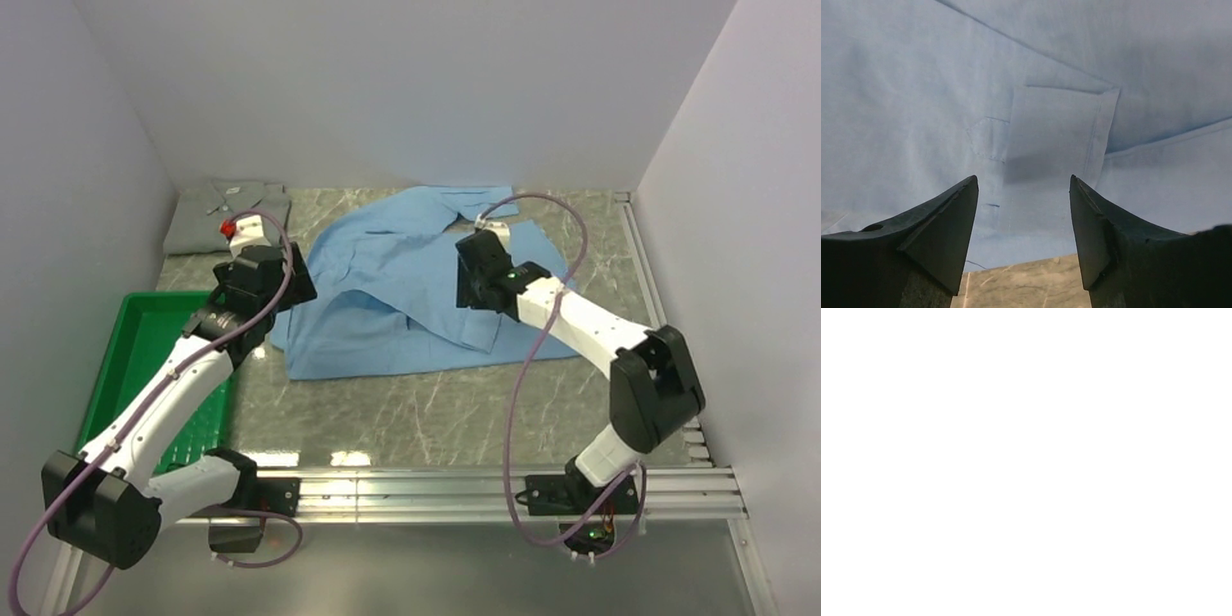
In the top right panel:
Give the along-axis distance from the fingertip plane to the cuff at <1055, 137>. Reply in plain English. The forward distance from the fingertips along the tool axis to the cuff at <1055, 137> is 5.1 centimetres.
For the next grasp on the cuff at <1055, 137>, shift left or shift right? Reply in plain English. To grasp the cuff at <1055, 137>, the jaws have to slide right.
